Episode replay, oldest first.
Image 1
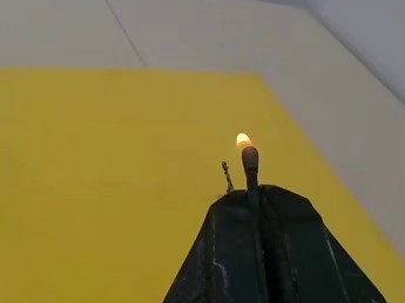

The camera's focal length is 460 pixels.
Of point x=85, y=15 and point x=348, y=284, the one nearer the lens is point x=348, y=284.
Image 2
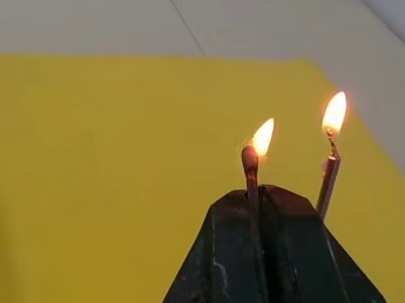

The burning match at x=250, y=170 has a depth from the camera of 10.4 centimetres.
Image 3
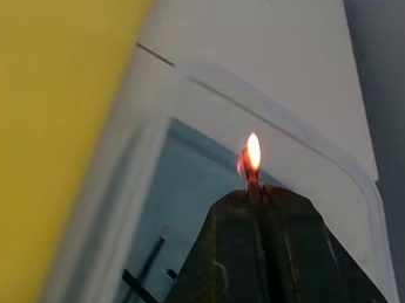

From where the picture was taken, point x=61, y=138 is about 21.4 centimetres away.
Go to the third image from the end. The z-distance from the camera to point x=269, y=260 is 7.4 centimetres.
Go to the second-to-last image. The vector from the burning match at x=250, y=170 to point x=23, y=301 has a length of 16.7 centimetres.
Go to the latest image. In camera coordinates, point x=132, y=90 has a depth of 26.7 centimetres.
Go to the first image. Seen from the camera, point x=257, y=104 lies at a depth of 46.1 centimetres.
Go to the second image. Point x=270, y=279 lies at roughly 7.2 centimetres from the camera.
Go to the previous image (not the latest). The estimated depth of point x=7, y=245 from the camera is 24.1 centimetres.
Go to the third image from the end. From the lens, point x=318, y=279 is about 6.6 centimetres away.
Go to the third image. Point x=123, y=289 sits 19.9 centimetres from the camera.
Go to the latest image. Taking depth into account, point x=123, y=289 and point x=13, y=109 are 9.4 centimetres apart.
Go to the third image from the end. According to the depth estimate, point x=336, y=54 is 68.0 centimetres from the camera.
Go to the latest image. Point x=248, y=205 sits 8.3 centimetres from the camera.
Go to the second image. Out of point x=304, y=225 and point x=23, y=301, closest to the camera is point x=304, y=225.
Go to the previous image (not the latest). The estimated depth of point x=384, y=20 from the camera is 74.3 centimetres.
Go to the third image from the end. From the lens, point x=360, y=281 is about 6.8 centimetres away.
